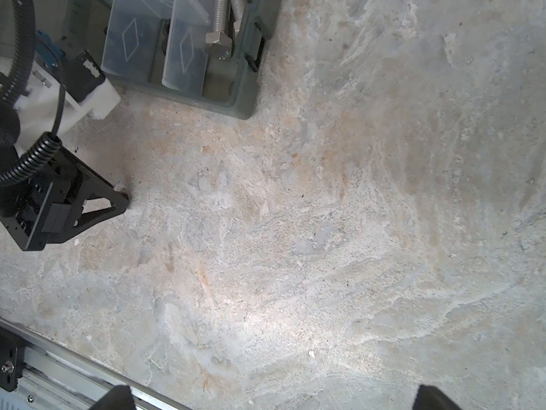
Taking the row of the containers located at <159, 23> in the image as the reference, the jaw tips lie below it.
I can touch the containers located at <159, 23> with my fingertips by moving 113mm to the left, 136mm up and 302mm forward.
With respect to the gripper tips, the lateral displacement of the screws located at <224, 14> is 40mm to the left.
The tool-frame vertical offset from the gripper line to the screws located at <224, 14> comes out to 136mm up.
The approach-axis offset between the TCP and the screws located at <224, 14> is 260mm.
